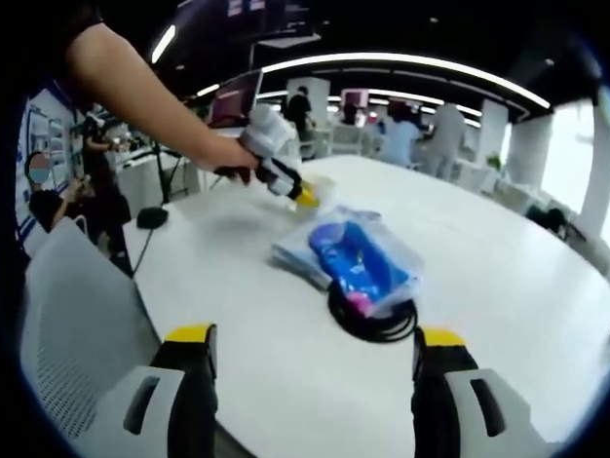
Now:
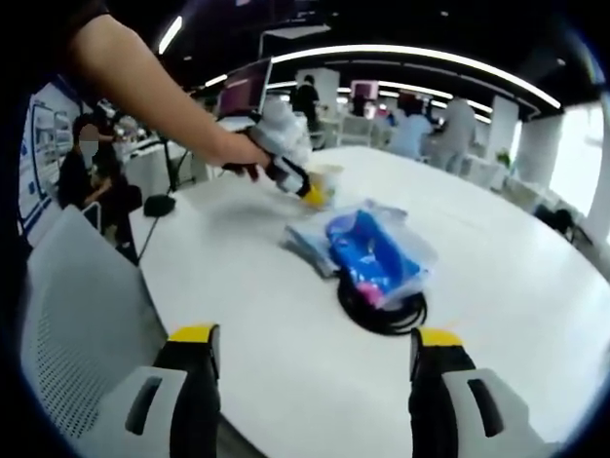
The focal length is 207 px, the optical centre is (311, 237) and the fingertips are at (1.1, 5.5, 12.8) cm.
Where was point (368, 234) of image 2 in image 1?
[357, 245]
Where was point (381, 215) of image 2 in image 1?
[369, 225]
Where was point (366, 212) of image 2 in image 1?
[355, 223]
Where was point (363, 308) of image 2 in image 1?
[354, 317]
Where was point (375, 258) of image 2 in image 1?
[364, 268]
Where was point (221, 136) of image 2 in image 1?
[211, 141]
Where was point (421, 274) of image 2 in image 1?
[410, 282]
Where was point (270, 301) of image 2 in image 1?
[263, 312]
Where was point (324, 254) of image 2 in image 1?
[316, 266]
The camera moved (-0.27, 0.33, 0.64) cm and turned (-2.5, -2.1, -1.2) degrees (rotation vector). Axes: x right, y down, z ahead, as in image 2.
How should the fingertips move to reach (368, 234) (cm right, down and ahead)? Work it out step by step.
Match in image 1: (357, 245)
Lens distortion: small
Corrected for the turn = (357, 245) rotated by (2.5, 2.1, 1.2) degrees = (365, 237)
Shift in x = 365 - 368 = -3 px, too small to triangulate
Estimated depth: about 26.7 cm
Right of the camera: about 7.7 cm
Down from the camera: about -0.4 cm
Offset = (right, down, depth) - fingertips = (7.7, -0.4, 26.7) - (1.1, 5.5, 12.8) = (6.6, -5.9, 13.9) cm
Between the fingers? no
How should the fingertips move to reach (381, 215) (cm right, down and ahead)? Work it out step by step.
Match in image 1: (369, 225)
Lens distortion: small
Corrected for the turn = (369, 225) rotated by (2.5, 2.1, 1.2) degrees = (378, 217)
Shift in x = 378 - 381 = -3 px, too small to triangulate
Estimated depth: about 25.8 cm
Right of the camera: about 9.2 cm
Down from the camera: about -2.8 cm
Offset = (right, down, depth) - fingertips = (9.2, -2.8, 25.8) - (1.1, 5.5, 12.8) = (8.1, -8.3, 13.0) cm
Between the fingers? no
